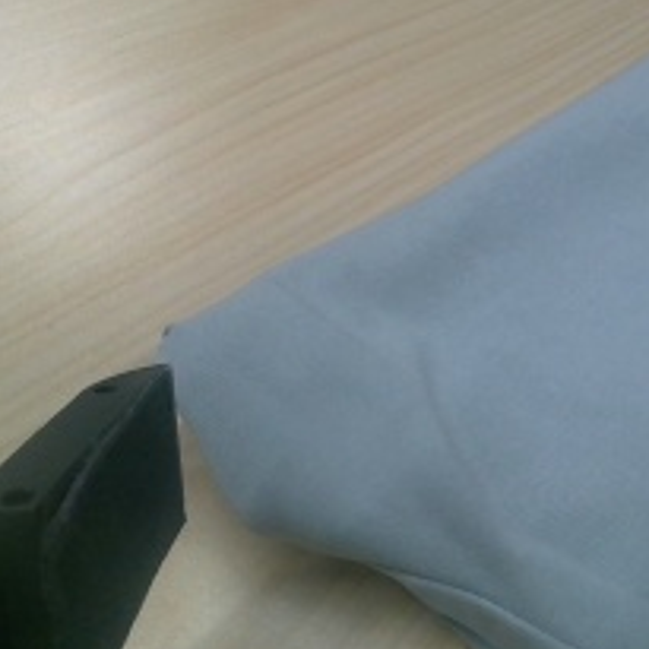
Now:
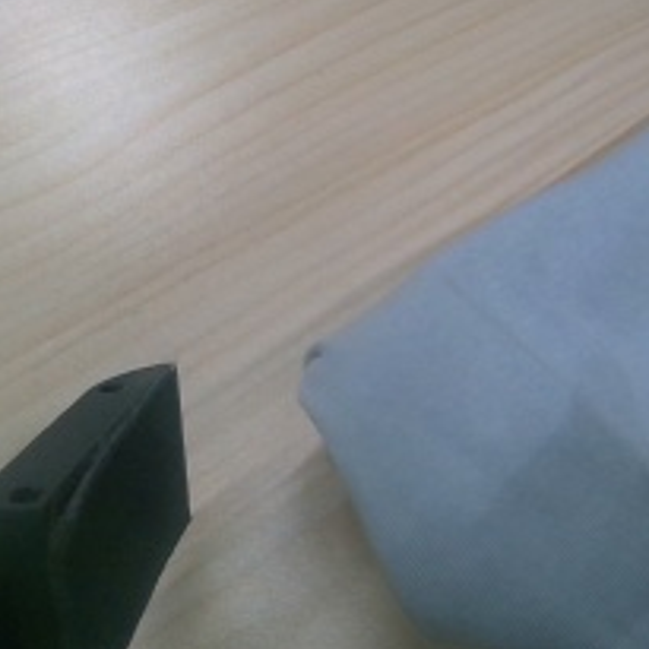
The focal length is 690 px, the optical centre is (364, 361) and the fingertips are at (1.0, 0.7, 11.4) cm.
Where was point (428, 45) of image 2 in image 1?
[301, 113]
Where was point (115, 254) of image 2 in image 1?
[36, 283]
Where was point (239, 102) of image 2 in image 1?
[142, 163]
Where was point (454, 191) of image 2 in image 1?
[313, 226]
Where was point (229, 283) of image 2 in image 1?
[126, 301]
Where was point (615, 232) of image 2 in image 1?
[421, 245]
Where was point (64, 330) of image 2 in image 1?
out of view
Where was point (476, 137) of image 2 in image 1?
[334, 184]
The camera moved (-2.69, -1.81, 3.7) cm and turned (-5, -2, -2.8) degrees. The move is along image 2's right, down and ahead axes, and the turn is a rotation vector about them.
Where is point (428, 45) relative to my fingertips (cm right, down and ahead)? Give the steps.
Same point in image 1: (301, 113)
Lens distortion: small
With the camera's turn undone = (301, 113) rotated by (5, 2, 2.8) degrees = (337, 41)
Disparity in x = 337 - 428 = -91 px
Pixels from centre = 337 - 364 = -27 px
Depth = (focal length × move right - pixels from centre × move ahead) / disparity = (690 × (-2.69) - (-27) × 3.7) / (-91) = (-1856.1 - (-99.9)) / (-91) = -1756.2 / (-91) = 19.3 cm
Right of the camera = (x - centre x) × depth / focal length = (428 - 364) × 19.3 / 690 = 1.8 cm
Down from the camera = (y - centre y) × depth / focal length = (45 - 361) × 19.3 / 690 = -8.8 cm
Offset = (right, down, depth) - fingertips = (1.8, -8.8, 19.3) - (1.0, 0.7, 11.4) = (0.8, -9.5, 7.9) cm
Between the fingers? no
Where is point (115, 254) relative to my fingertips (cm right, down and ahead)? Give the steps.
Same point in image 1: (36, 283)
Lens distortion: small
With the camera's turn undone = (36, 283) rotated by (5, 2, 2.8) degrees = (66, 208)
Disparity in x = 66 - 115 = -49 px
Pixels from centre = 66 - 364 = -298 px
Depth = (focal length × move right - pixels from centre × move ahead) / disparity = (690 × (-2.69) - (-298) × 3.7) / (-49) = (-1856.1 - (-1102.6)) / (-49) = -753.5 / (-49) = 15.4 cm
Right of the camera = (x - centre x) × depth / focal length = (115 - 364) × 15.4 / 690 = -5.6 cm
Down from the camera = (y - centre y) × depth / focal length = (254 - 361) × 15.4 / 690 = -2.4 cm
Offset = (right, down, depth) - fingertips = (-5.6, -2.4, 15.4) - (1.0, 0.7, 11.4) = (-6.6, -3.1, 4.0) cm
Between the fingers? no
